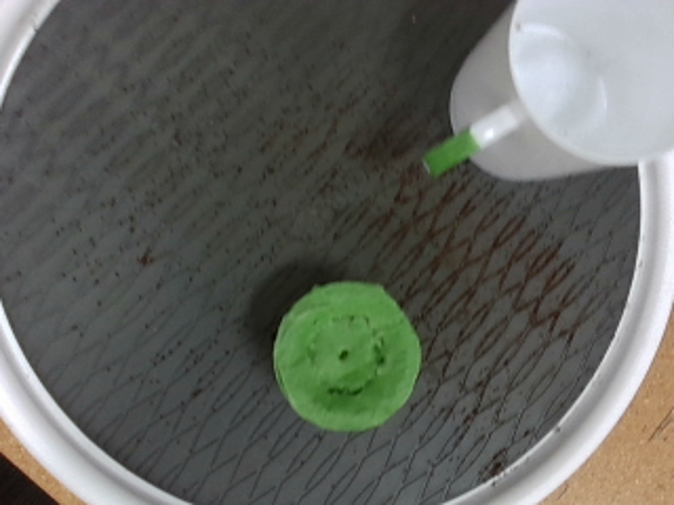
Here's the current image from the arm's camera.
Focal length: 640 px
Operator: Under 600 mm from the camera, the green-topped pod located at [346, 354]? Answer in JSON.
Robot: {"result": true}
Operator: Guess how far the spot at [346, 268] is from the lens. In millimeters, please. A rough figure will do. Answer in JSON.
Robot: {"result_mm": 269}
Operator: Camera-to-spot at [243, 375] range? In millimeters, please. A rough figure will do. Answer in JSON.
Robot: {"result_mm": 260}
